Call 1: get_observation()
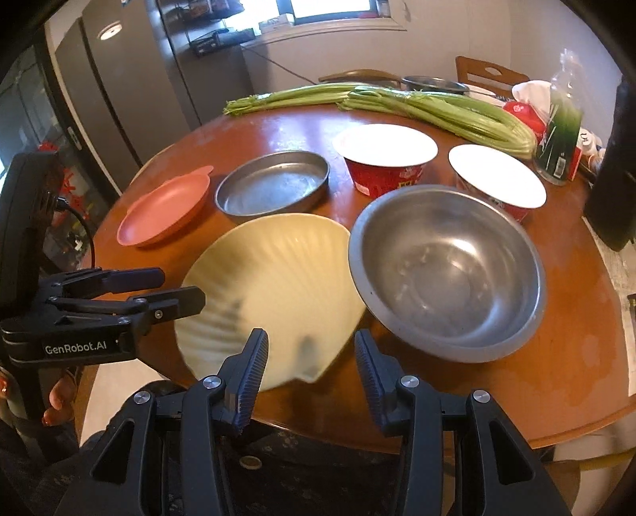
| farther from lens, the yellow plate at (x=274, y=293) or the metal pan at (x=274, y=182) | the metal pan |
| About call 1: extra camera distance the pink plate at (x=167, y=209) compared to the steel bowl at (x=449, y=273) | 124 mm |
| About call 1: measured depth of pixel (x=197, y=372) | 138 mm |
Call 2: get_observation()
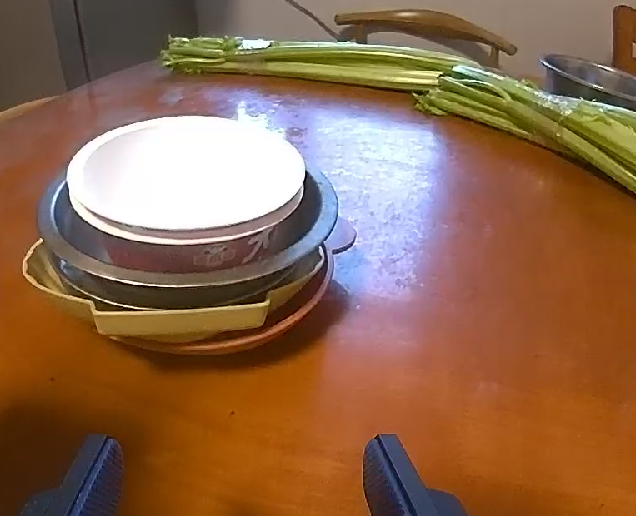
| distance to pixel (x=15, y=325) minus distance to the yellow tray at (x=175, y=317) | 63 mm |
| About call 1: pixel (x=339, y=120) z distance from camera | 408 mm |
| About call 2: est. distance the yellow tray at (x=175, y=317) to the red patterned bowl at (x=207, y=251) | 30 mm |
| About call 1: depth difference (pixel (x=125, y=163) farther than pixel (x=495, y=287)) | 881 mm |
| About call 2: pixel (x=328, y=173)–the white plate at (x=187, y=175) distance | 203 mm |
